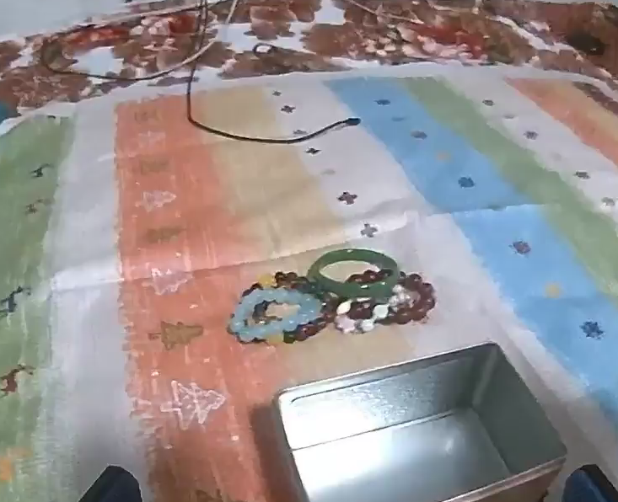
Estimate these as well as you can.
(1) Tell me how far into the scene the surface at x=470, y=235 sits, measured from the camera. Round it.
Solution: 49 centimetres, roughly.
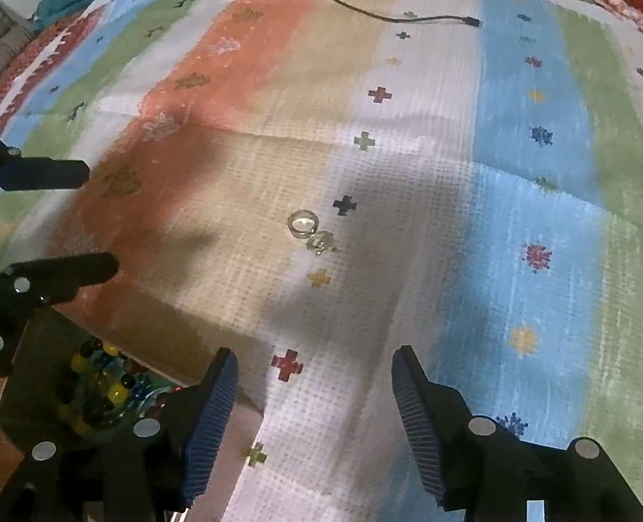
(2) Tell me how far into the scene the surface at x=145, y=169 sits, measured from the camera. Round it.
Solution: 29 centimetres, roughly.
